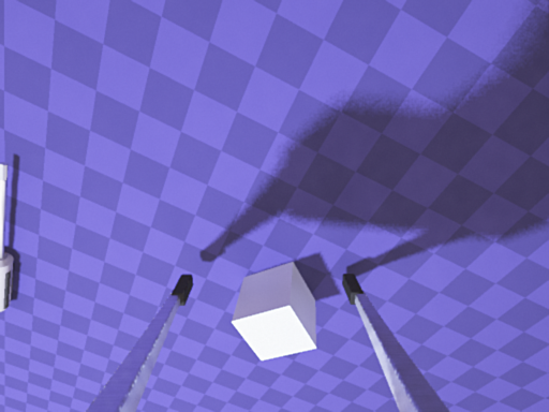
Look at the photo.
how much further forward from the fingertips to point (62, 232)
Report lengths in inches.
0.9 in ahead.

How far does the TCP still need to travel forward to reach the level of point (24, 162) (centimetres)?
Around 1.5 cm forward.

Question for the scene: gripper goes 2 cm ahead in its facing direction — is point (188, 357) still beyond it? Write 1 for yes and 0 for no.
1

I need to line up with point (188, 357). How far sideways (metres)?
0.063 m to the left.

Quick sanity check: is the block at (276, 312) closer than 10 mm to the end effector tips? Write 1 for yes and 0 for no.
0

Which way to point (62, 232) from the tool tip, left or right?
Going by the photo, left.

